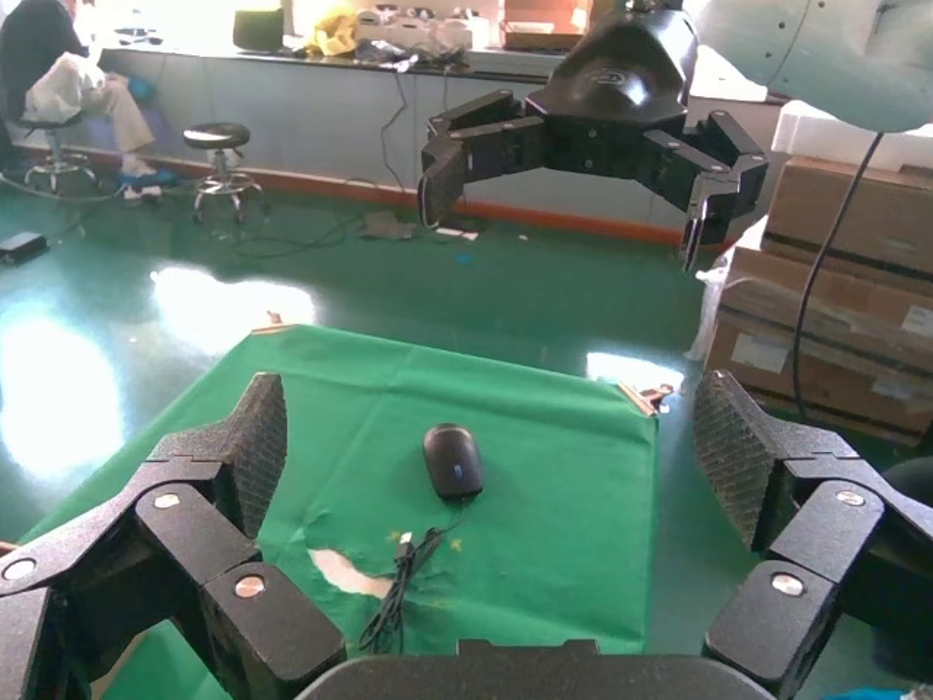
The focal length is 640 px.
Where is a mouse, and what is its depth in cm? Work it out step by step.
Pixel: (454, 460)
Endpoints: (442, 425), (464, 500)
Apparent size = sqrt((464 - 442)**2 + (500 - 425)**2) = 78 px
Physical size ~ 8.7 cm
Depth = focal length * physical size / apparent size = 640 * 8.7 / 78 = 71.4 cm
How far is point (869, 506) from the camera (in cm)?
10.1
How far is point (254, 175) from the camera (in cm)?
351.9
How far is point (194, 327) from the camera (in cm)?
229.1
